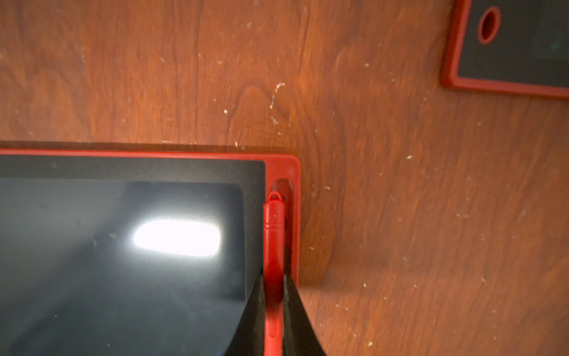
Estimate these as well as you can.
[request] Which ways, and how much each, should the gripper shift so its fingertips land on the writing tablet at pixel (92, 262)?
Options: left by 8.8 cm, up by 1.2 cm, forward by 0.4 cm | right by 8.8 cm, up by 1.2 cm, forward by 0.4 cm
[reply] left by 8.8 cm, up by 1.2 cm, forward by 0.4 cm
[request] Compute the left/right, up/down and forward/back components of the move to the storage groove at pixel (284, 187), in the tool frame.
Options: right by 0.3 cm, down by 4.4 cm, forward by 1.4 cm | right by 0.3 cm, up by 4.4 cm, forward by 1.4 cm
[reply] right by 0.3 cm, up by 4.4 cm, forward by 1.4 cm
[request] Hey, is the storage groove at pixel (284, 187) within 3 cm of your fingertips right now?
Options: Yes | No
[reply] No
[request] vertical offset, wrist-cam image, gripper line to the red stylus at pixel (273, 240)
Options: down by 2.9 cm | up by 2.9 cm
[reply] up by 2.9 cm
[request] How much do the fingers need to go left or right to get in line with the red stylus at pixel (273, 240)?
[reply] Left by 0.2 cm.
